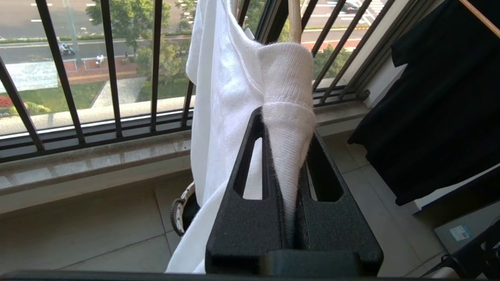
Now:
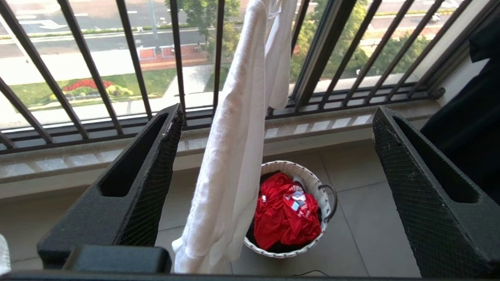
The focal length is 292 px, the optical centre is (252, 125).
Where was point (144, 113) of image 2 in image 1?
[71, 125]
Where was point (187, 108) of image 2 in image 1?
[122, 118]
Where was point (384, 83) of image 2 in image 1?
[318, 86]
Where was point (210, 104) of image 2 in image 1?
[148, 113]
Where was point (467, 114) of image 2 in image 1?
[394, 109]
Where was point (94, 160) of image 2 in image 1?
[5, 184]
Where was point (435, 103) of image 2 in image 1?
[362, 103]
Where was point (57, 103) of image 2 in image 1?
out of view
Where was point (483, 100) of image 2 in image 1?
[405, 95]
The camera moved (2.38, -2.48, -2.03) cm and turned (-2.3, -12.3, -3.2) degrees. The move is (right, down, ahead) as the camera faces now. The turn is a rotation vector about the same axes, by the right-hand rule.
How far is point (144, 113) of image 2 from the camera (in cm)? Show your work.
Same point in image 1: (71, 125)
Lens distortion: small
With the camera's turn undone = (71, 125) rotated by (2.3, 12.3, 3.2) degrees = (149, 106)
Shift in y = 106 - 113 = -7 px, too small to triangulate
Depth by eye ≈ 118.7 cm
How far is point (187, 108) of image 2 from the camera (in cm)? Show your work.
Same point in image 1: (122, 118)
Lens distortion: small
With the camera's turn undone = (122, 118) rotated by (2.3, 12.3, 3.2) degrees = (192, 102)
Shift in y = 102 - 108 = -6 px, too small to triangulate
Depth by eye ≈ 123.5 cm
